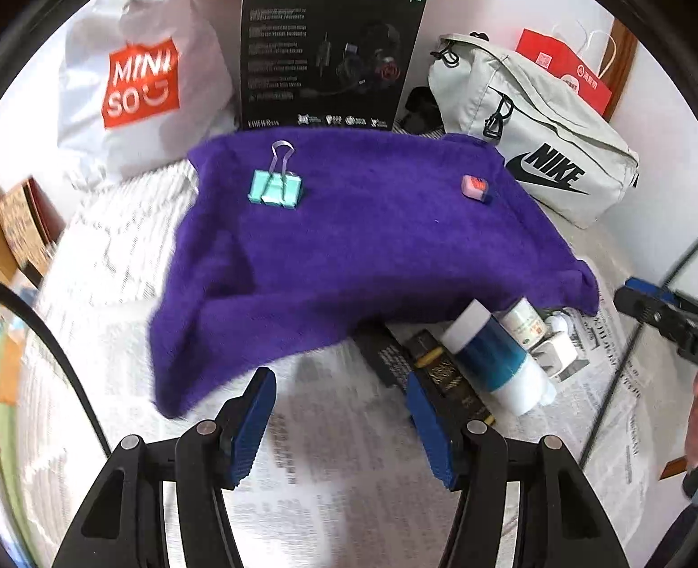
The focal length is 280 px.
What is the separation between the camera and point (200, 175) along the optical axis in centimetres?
19.3

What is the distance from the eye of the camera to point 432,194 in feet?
0.87

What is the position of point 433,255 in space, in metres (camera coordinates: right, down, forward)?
(0.068, -0.023, 0.213)

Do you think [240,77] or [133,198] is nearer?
[133,198]

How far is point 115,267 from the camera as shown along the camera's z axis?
16.9 cm

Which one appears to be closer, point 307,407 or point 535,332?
point 307,407

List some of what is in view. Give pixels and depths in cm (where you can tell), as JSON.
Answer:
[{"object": "Miniso bag", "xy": [139, 81]}, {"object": "blue-and-white bottle", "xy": [494, 355], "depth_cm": 13.9}, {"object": "purple towel", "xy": [346, 242], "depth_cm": 20.6}, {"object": "teal binder clip", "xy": [276, 186], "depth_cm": 21.5}, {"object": "white charger plug", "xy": [557, 352], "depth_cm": 15.2}, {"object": "white Nike bag", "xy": [534, 139], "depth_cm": 26.1}]

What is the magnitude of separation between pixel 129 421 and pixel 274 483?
0.10 m

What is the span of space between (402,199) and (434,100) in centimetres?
27.5

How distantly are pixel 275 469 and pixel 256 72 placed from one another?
0.38 metres

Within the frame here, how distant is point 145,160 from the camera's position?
0.22m

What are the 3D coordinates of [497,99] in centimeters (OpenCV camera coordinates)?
(18.5, -23.4, 25.0)

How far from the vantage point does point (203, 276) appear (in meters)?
0.13

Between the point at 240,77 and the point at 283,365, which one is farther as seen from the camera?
the point at 240,77

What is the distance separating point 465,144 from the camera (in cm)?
29.7

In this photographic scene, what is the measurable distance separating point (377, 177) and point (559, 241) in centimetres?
20.2

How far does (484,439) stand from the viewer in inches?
2.55

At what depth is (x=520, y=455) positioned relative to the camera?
0.196ft
